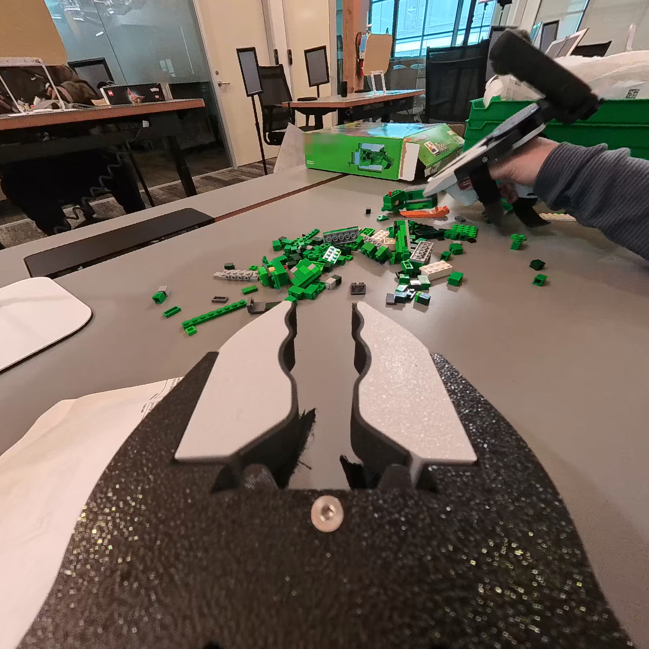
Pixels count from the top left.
Which one is closer to the lens, the surface at column 601, row 33 or the surface at column 279, row 163, in this image?
The surface at column 279, row 163.
I'd like the distance from the camera to the surface at column 321, row 189.
0.6 m.
The surface at column 602, row 21 and the surface at column 412, row 449: which one is nearer to the camera?
The surface at column 412, row 449.
